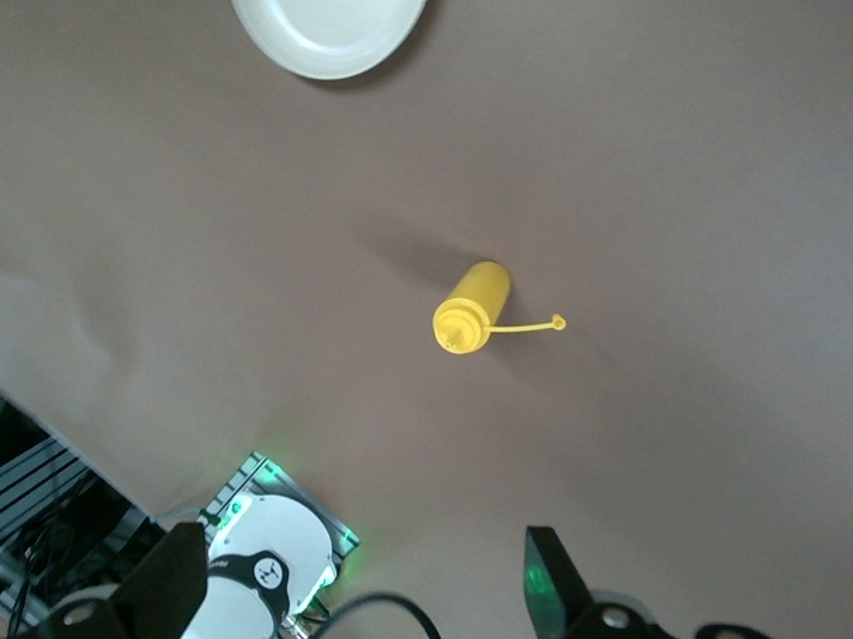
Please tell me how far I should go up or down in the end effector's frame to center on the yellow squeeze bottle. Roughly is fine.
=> Up: 5 cm
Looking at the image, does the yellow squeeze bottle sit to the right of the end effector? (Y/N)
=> Y
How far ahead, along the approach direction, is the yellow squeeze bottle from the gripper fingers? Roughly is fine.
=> 27 cm
